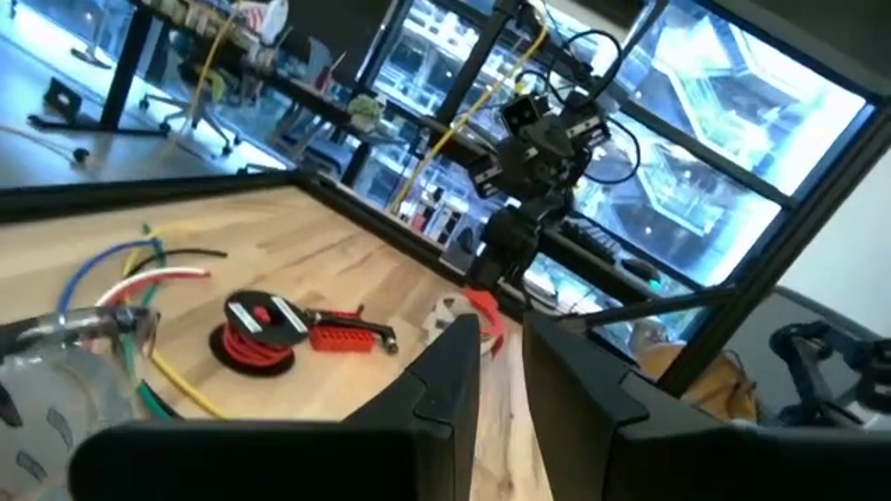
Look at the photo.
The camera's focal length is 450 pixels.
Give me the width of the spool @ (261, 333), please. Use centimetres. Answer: approximately 5.6 cm
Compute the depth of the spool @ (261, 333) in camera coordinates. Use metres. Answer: approximately 0.331 m
